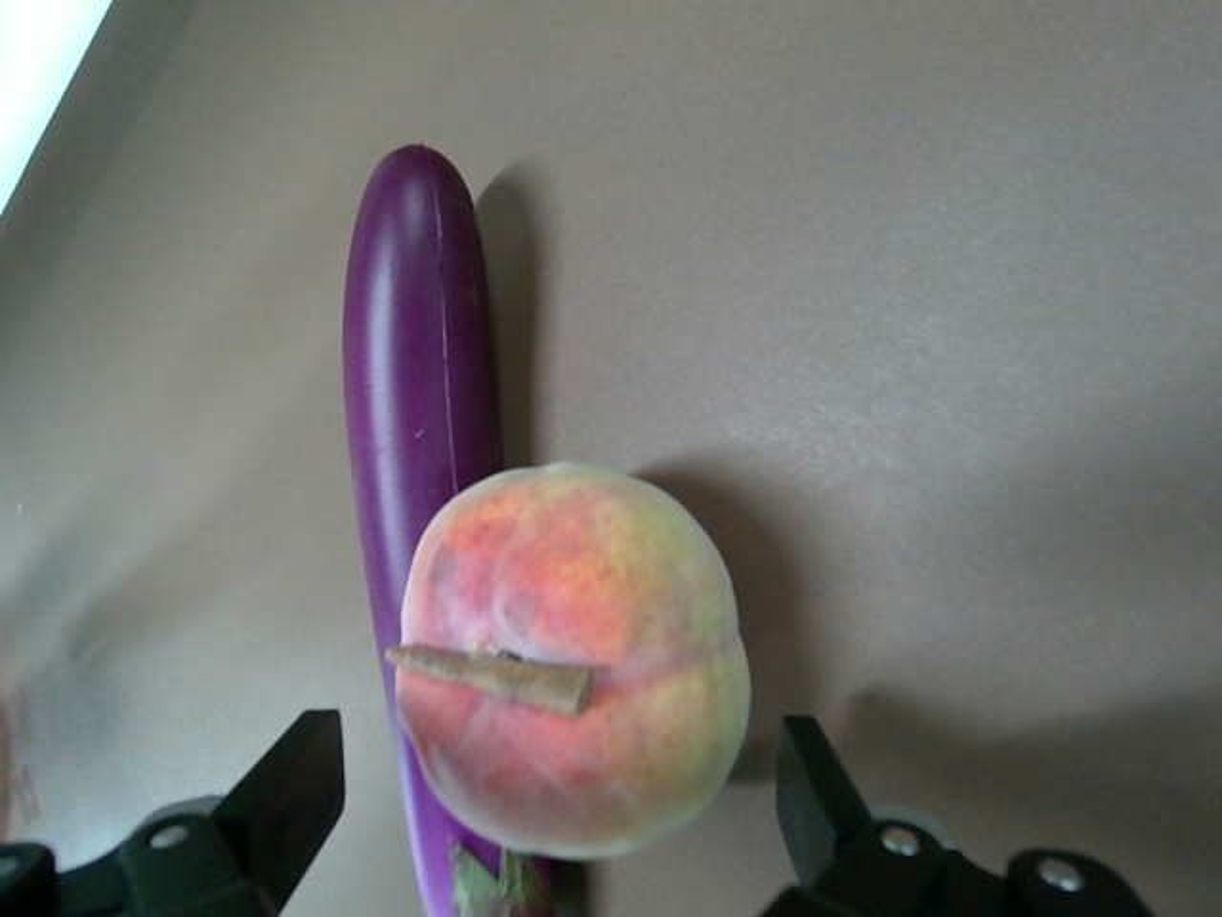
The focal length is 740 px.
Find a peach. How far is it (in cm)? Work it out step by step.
Pixel: (569, 568)
Edge pixels: (543, 467), (595, 855)
Apparent size = √((595 - 543)² + (855 - 467)²) = 391 px
Real size ≈ 7.9 cm
Distance = focal length · real size / apparent size = 740 · 7.9 / 391 = 15.0 cm
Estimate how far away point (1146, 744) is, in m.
0.14
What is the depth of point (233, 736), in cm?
30.8
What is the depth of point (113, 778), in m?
0.37
